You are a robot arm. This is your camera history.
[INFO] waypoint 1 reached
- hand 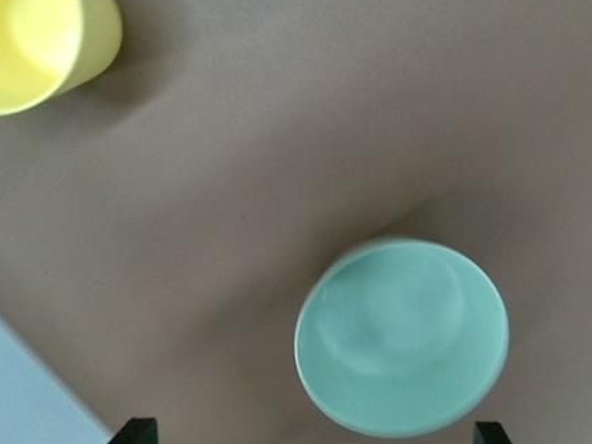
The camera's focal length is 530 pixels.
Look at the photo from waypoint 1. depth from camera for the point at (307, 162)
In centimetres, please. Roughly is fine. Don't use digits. thirty centimetres
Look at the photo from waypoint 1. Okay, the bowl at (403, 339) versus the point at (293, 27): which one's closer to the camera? the point at (293, 27)
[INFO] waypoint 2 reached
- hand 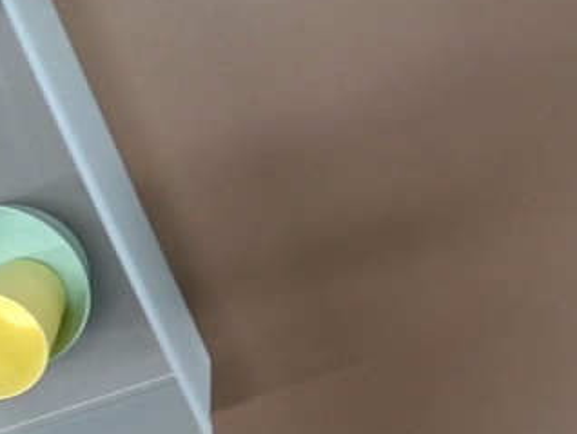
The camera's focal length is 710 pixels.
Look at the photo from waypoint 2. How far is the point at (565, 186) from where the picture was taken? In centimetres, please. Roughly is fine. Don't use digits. fifty-one centimetres
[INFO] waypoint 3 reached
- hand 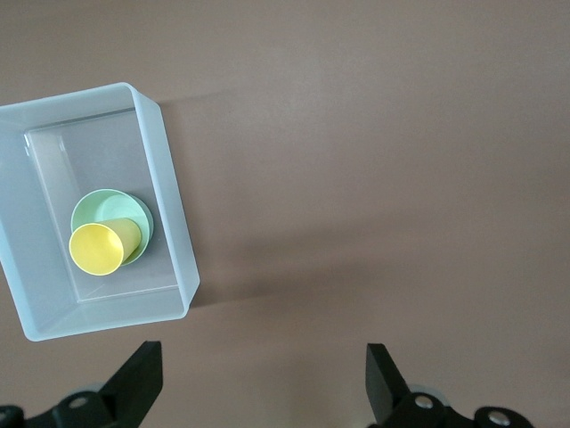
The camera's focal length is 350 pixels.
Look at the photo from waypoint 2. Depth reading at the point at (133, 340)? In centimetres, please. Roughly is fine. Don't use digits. fifty-five centimetres
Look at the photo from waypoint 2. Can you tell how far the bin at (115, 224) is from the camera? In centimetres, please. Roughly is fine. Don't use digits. forty-two centimetres
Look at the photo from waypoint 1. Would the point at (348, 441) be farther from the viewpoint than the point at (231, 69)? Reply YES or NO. YES
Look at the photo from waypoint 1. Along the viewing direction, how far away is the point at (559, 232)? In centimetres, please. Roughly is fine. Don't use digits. thirty-two centimetres
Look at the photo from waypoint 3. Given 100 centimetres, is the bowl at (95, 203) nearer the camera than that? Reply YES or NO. YES
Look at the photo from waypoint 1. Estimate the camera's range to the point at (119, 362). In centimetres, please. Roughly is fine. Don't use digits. thirty-four centimetres
